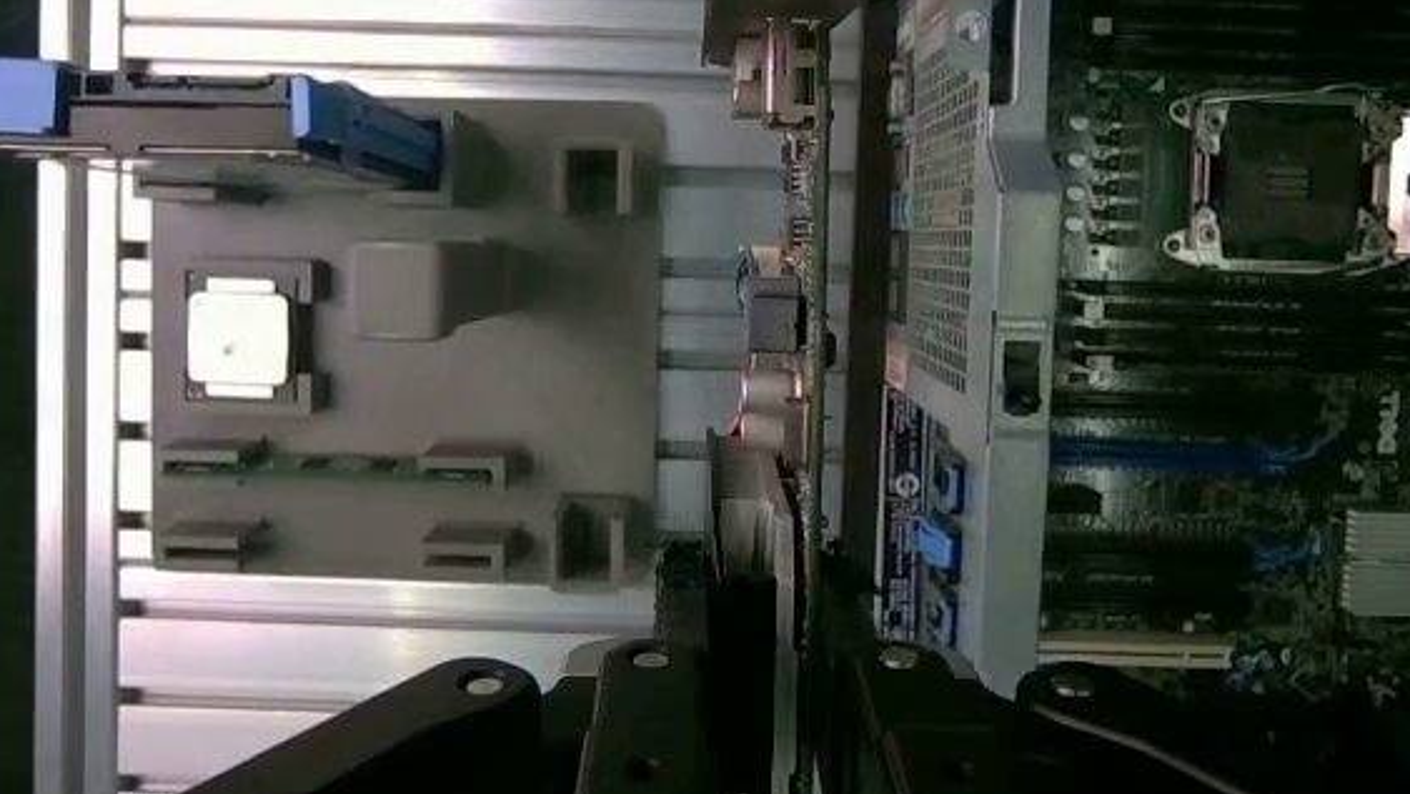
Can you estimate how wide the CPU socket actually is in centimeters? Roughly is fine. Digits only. 8
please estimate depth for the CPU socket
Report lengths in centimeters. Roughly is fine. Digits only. 41
